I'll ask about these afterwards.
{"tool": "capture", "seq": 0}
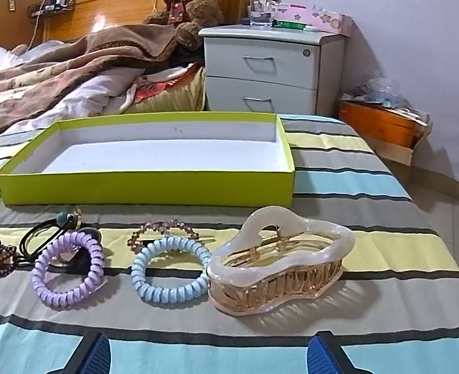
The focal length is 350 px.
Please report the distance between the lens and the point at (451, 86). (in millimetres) 1165
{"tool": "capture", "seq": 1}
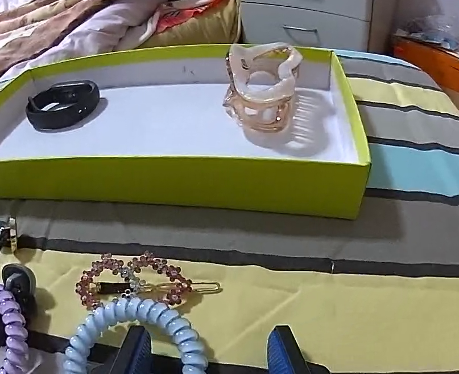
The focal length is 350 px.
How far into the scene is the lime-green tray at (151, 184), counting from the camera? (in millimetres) 164
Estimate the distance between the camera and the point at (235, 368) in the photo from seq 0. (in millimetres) 160
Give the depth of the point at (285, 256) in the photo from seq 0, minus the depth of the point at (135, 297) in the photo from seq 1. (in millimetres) 69
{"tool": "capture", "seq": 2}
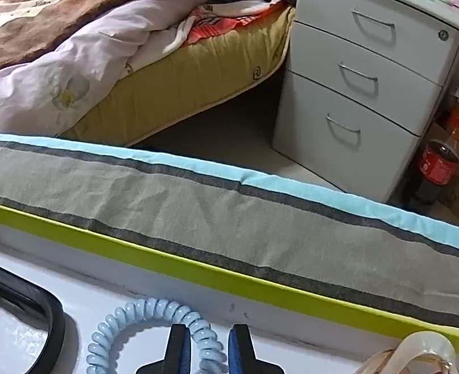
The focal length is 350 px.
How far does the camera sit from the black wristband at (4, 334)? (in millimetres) 124
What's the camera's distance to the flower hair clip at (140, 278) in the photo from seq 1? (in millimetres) 132
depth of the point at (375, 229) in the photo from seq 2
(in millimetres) 190
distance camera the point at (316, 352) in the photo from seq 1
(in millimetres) 115
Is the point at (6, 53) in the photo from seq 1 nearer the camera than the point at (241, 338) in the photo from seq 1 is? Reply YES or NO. NO
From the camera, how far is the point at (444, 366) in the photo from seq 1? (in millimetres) 104
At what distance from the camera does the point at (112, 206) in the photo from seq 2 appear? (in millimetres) 185
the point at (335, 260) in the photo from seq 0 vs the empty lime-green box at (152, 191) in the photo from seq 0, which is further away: empty lime-green box at (152, 191) in the photo from seq 0
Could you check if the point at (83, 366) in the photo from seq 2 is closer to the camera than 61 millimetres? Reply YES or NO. NO
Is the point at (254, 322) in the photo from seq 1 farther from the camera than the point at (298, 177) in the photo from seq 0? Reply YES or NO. NO
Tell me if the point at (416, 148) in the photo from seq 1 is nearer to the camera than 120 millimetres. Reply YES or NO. NO
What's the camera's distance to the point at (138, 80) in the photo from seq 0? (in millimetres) 1069
